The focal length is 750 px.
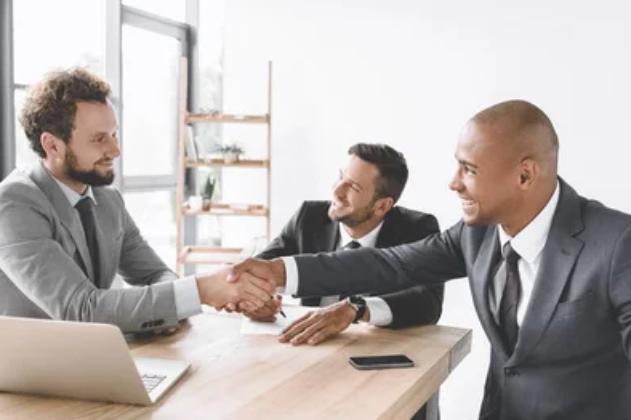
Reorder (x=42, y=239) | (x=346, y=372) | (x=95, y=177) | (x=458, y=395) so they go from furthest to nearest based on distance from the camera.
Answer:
(x=458, y=395) > (x=95, y=177) > (x=42, y=239) > (x=346, y=372)

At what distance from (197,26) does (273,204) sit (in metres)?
1.81

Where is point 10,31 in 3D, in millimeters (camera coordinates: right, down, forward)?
(-1680, -983, 4097)

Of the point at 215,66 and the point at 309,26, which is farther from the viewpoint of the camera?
the point at 215,66

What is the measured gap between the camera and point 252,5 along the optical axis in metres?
4.94

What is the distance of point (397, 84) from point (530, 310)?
3.01 m

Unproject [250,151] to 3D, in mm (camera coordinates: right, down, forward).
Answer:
(-448, -401, 5162)

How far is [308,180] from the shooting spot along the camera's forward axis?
4.77 m

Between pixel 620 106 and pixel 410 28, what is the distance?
1258 millimetres

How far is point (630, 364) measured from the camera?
1568 millimetres

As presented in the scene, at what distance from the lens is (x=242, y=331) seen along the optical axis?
187cm

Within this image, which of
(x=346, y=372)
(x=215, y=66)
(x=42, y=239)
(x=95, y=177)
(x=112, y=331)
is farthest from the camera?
(x=215, y=66)

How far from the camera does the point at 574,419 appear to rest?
5.14ft

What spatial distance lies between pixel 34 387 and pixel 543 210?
1.11 metres

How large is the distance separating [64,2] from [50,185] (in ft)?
9.82

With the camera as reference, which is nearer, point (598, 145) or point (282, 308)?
point (282, 308)

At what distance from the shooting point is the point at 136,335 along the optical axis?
5.91 feet

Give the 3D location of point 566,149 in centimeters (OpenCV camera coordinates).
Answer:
(129, -31, 392)

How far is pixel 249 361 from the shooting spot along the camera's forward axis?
1.61 meters

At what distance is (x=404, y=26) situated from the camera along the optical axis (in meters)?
4.42

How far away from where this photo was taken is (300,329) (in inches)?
71.7

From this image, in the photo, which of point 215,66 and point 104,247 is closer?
point 104,247

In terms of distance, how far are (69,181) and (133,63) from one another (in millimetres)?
3310
